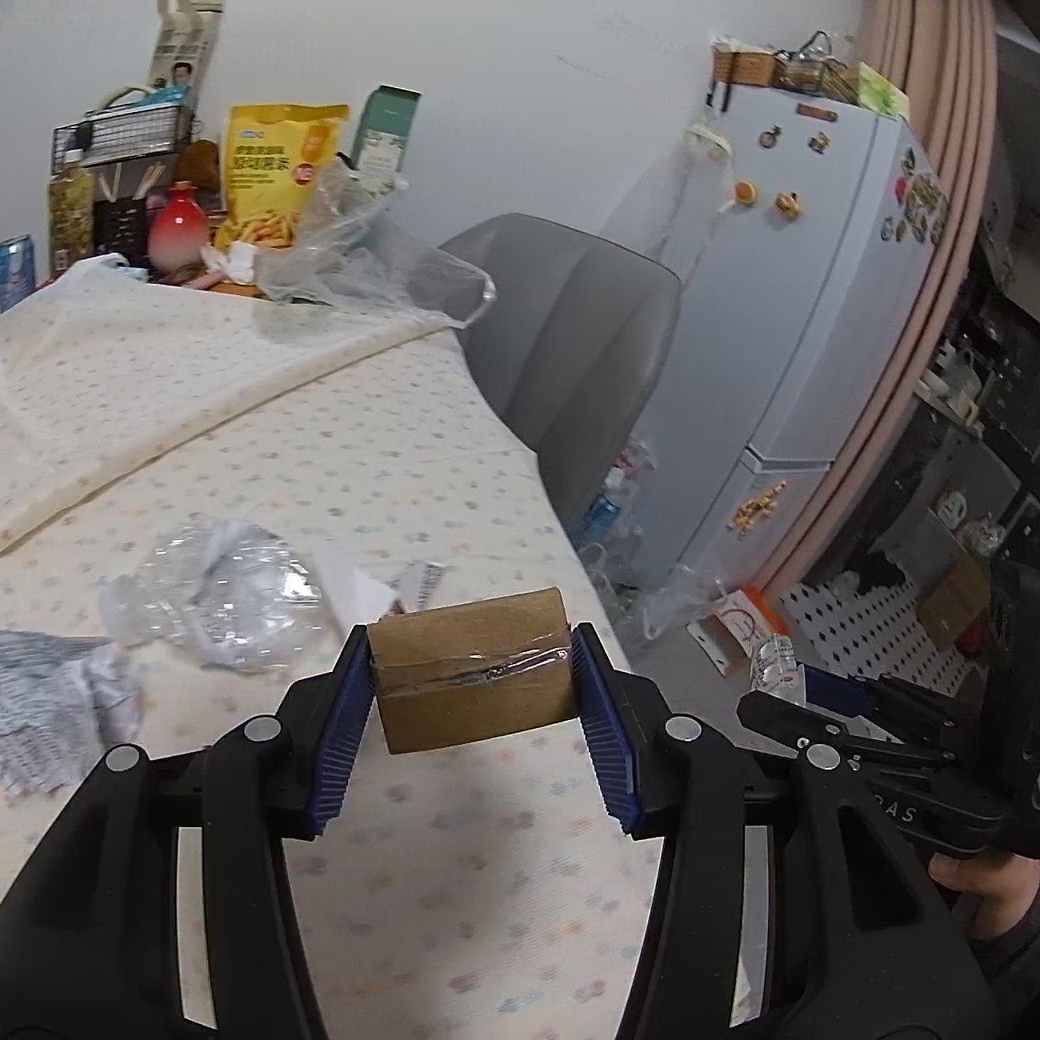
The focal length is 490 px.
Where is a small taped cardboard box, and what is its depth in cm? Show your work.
Position in the image: (471, 669)
Opposite edges: (375, 689), (568, 656)
Size in the image = √((568 - 375)² + (689 - 656)²) = 196 px
True size ≈ 4.4 cm
Distance from the camera = focal length × true size / size in the image = 490 × 4.4 / 196 = 11.0 cm
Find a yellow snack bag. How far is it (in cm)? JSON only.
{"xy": [279, 173], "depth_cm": 58.5}
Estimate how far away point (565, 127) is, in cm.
83.3
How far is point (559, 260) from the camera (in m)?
0.742
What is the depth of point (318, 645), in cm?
22.2
